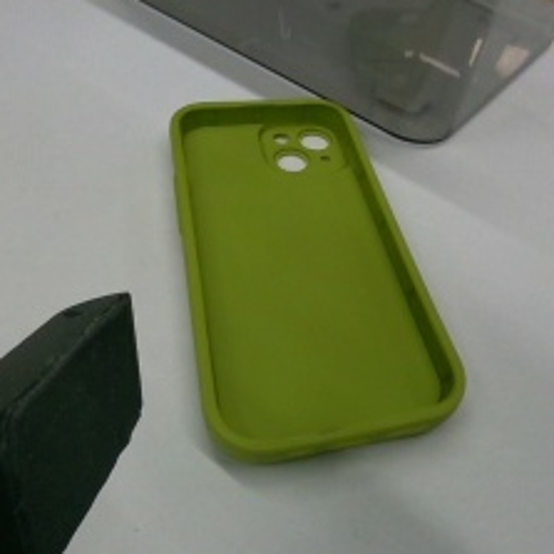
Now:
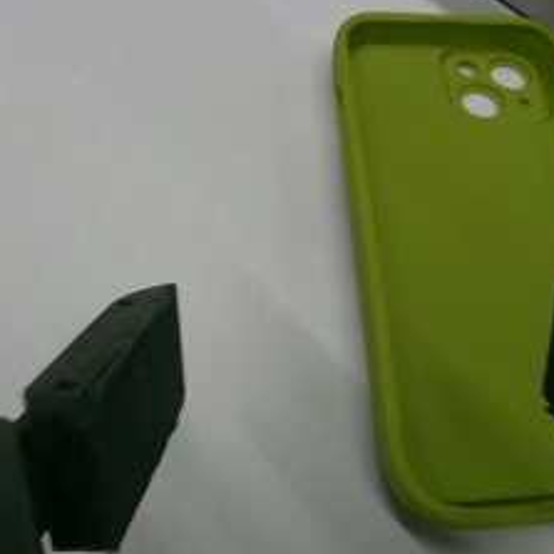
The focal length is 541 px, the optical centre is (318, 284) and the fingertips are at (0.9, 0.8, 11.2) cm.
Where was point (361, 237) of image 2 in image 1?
[188, 261]
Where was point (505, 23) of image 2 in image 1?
[308, 103]
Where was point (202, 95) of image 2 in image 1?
[63, 173]
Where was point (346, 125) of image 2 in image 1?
[178, 186]
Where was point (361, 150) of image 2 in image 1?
[188, 198]
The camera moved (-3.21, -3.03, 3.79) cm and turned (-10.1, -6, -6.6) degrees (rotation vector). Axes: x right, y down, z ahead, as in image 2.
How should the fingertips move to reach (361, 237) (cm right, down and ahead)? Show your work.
In image 1: (188, 261)
Lens distortion: small
Corrected for the turn = (188, 261) rotated by (10.1, 6, 6.6) degrees = (253, 153)
Disparity in x = 253 - 361 = -108 px
Pixels from centre = 253 - 318 = -65 px
Depth = (focal length * move right - pixels from centre * move ahead) / disparity = (541 * (-3.21) - (-65) * 3.79) / (-108) = (-1736.61 - (-246.35)) / (-108) = -1490.26 / (-108) = 13.8 cm
Right of the camera = (x - centre x) * depth / focal length = (361 - 318) * 13.8 / 541 = 1.1 cm
Down from the camera = (y - centre y) * depth / focal length = (237 - 284) * 13.8 / 541 = -1.2 cm
Offset = (right, down, depth) - fingertips = (1.1, -1.2, 13.8) - (0.9, 0.8, 11.2) = (0.2, -2.0, 2.6) cm
Would closing now pinch that exact spot? no
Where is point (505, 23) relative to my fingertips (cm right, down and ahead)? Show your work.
In image 1: (308, 103)
Lens distortion: small
Corrected for the turn = (308, 103) rotated by (10.1, 6, 6.6) degrees = (395, -9)
Disparity in x = 395 - 505 = -110 px
Pixels from centre = 395 - 318 = 77 px
Depth = (focal length * move right - pixels from centre * move ahead) / disparity = (541 * (-3.21) - 77 * 3.79) / (-110) = (-1736.61 - 291.83) / (-110) = -2028.44 / (-110) = 18.4 cm
Right of the camera = (x - centre x) * depth / focal length = (505 - 318) * 18.4 / 541 = 6.4 cm
Down from the camera = (y - centre y) * depth / focal length = (23 - 284) * 18.4 / 541 = -8.9 cm
Offset = (right, down, depth) - fingertips = (6.4, -8.9, 18.4) - (0.9, 0.8, 11.2) = (5.5, -9.7, 7.2) cm
Would closing now pinch that exact spot? no
